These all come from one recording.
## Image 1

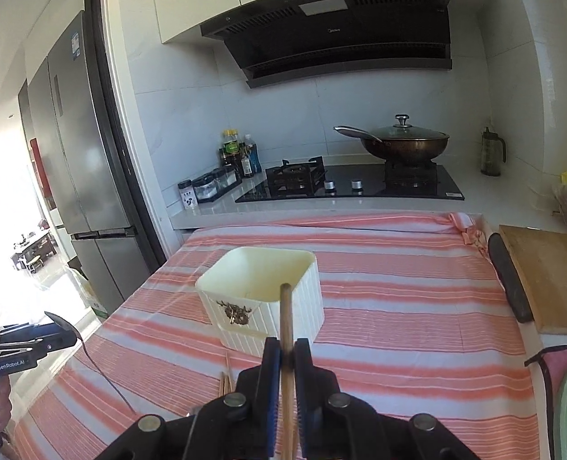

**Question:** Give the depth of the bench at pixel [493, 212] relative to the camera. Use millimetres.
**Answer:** The estimated depth of the bench at pixel [493, 212] from the camera is 581 millimeters.

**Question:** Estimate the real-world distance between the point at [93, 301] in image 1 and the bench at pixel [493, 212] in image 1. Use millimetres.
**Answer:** Taking depth into account, the point at [93, 301] in image 1 and the bench at pixel [493, 212] in image 1 are 2464 millimeters apart.

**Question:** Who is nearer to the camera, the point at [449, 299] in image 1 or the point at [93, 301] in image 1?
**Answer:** Of the point at [449, 299] in image 1 and the point at [93, 301] in image 1, the one in front from the camera's view is the point at [449, 299] in image 1.

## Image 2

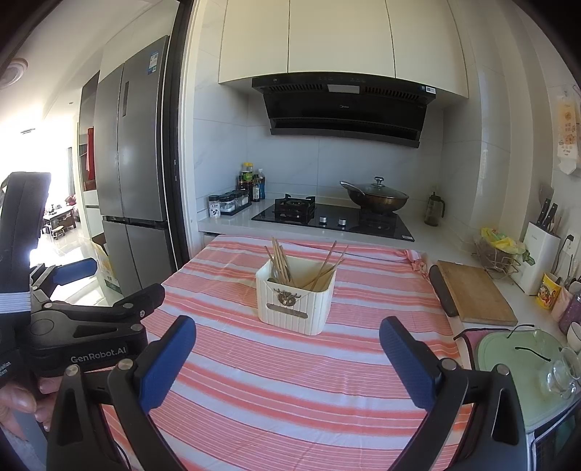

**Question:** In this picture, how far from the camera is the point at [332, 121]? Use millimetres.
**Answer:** The image puts the point at [332, 121] at a depth of 1077 millimeters.

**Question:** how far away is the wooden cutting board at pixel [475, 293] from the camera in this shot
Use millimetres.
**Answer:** The distance from the camera to the wooden cutting board at pixel [475, 293] is 464 millimeters.

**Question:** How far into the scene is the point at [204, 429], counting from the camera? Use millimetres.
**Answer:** The range from the camera to the point at [204, 429] is 259 millimeters.

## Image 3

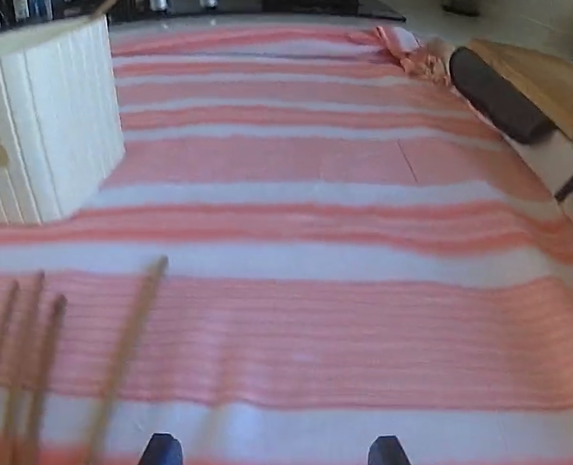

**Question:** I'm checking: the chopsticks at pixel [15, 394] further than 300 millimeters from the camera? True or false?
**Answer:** False.

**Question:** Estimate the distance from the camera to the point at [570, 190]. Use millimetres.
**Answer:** The distance between the lens and the point at [570, 190] is 284 millimeters.

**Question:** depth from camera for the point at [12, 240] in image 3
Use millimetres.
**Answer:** Along the camera's viewing axis, the point at [12, 240] in image 3 is 291 millimeters out.

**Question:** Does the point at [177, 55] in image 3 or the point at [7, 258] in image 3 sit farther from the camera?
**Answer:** Between the point at [177, 55] in image 3 and the point at [7, 258] in image 3, the more distant from the lens is the point at [177, 55] in image 3.

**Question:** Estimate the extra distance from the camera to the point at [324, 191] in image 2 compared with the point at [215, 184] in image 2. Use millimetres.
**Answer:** Compared with the point at [215, 184] in image 2, the point at [324, 191] in image 2 is farther from the lens by 260 millimeters.

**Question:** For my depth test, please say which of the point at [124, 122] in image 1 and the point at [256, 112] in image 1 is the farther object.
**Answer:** Of the point at [124, 122] in image 1 and the point at [256, 112] in image 1, the one sitting further away is the point at [256, 112] in image 1.

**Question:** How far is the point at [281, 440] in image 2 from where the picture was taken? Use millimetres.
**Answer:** The camera sees the point at [281, 440] in image 2 at a depth of 256 millimeters.

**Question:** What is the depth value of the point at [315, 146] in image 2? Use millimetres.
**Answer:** In camera coordinates, the point at [315, 146] in image 2 has a depth of 1276 millimeters.

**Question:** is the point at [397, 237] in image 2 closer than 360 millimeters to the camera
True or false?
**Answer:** False.

